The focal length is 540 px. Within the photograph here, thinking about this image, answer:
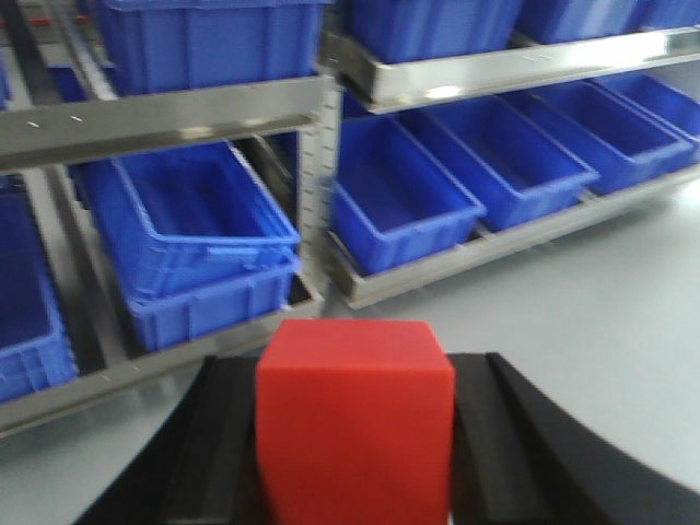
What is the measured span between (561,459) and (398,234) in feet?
4.221

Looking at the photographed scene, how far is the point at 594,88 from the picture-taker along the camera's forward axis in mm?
2082

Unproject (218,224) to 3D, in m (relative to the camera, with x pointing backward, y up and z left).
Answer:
(-1.407, 0.046, 0.337)

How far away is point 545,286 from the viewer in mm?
1761

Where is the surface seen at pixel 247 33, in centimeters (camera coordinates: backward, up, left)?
(-90.8, 35.0, 16.7)

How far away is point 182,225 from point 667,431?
1303mm

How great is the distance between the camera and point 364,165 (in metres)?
1.763

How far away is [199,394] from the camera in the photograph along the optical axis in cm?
10.5

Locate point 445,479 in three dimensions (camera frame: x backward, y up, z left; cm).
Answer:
(-9.8, -4.3, -1.8)

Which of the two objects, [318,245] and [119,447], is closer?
[119,447]

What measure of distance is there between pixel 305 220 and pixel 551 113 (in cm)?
107.0

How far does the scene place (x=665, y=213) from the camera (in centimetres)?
217.4

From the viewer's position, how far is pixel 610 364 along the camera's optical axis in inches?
58.81

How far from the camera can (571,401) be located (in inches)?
54.24

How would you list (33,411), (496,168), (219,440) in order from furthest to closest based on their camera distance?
(496,168) > (33,411) > (219,440)

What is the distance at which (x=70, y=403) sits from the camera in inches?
44.05

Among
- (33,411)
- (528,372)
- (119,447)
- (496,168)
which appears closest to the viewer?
(33,411)

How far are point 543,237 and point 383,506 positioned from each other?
1.775m

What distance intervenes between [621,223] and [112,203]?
183.1 cm

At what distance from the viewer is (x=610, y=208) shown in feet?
6.162

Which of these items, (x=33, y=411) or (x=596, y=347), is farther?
(x=596, y=347)

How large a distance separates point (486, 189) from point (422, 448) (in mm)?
1556

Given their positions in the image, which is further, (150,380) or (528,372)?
(528,372)
